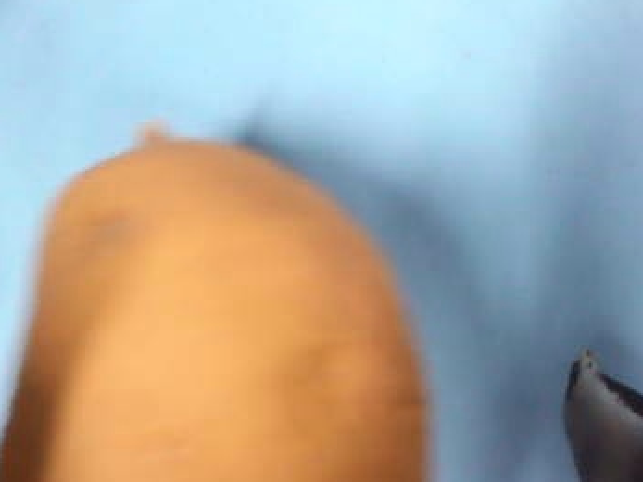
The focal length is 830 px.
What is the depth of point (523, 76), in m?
0.156
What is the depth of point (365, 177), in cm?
15.7
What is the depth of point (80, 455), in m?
0.103
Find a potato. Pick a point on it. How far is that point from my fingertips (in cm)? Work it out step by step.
Where the fingertips would meet: pixel (277, 384), depth ≈ 13.4 cm
Potato: pixel (217, 393), depth ≈ 9.9 cm
Forward = object depth − fingertip depth = 9.9 − 13.4 = -3.5 cm
Right of the fingertips ≈ -0.7 cm
Down from the fingertips ≈ -0.6 cm
Total distance = √(forward² + right² + down²) = √((-3.5)² + (-0.7)² + (-0.6)²) = 3.6 cm
